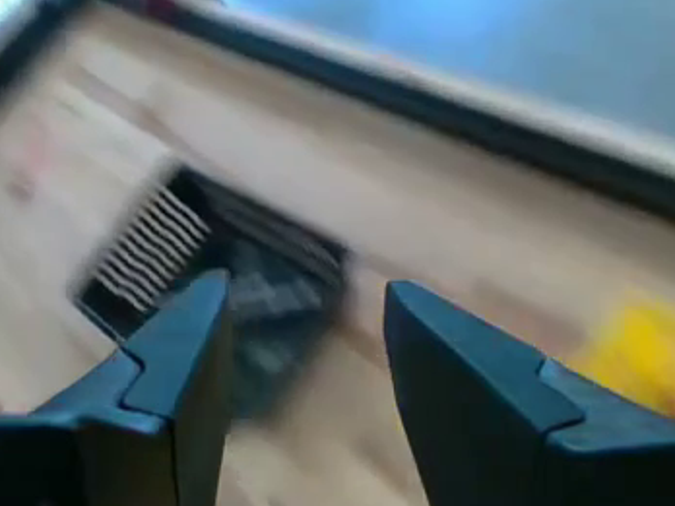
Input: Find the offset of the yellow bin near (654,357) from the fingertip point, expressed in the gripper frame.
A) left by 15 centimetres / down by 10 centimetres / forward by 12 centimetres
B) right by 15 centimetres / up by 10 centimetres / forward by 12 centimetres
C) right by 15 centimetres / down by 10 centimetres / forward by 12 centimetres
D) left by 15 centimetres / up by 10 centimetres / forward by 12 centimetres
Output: C
